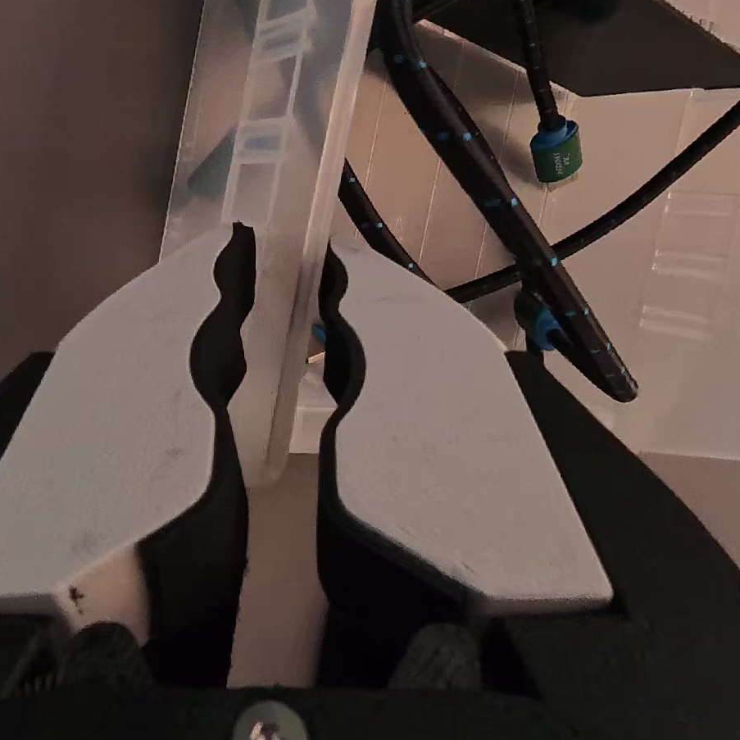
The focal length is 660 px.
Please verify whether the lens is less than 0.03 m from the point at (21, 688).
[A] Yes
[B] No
[B]
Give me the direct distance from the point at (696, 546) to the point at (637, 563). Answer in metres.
0.007 m
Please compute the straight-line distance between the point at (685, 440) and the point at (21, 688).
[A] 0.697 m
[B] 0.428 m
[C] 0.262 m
[C]
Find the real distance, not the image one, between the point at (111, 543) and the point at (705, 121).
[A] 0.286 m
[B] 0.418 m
[A]
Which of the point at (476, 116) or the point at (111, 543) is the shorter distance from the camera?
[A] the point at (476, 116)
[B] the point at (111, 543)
[B]
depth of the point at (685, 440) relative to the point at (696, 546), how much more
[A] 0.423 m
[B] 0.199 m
[B]
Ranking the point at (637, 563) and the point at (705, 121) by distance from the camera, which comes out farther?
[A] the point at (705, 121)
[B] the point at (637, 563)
[A]
